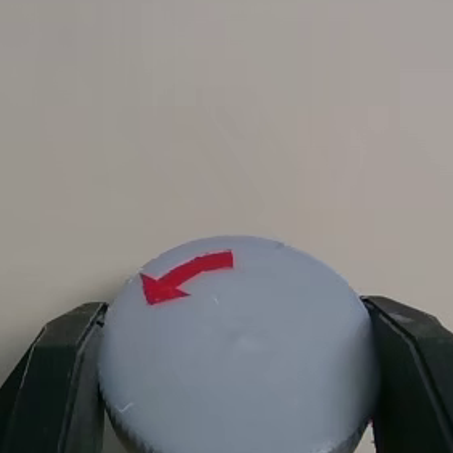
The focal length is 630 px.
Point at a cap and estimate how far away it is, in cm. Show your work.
Location: (238, 367)
Edges: (98, 370), (376, 370)
Size in pixels = 376 - 98 = 278 px
Physical size: about 4.8 cm
Distance from the camera = focal length * physical size / size in pixels = 630 * 4.8 / 278 = 10.9 cm
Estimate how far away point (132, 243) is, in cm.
16.6
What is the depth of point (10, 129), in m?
0.191
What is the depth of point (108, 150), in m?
0.184
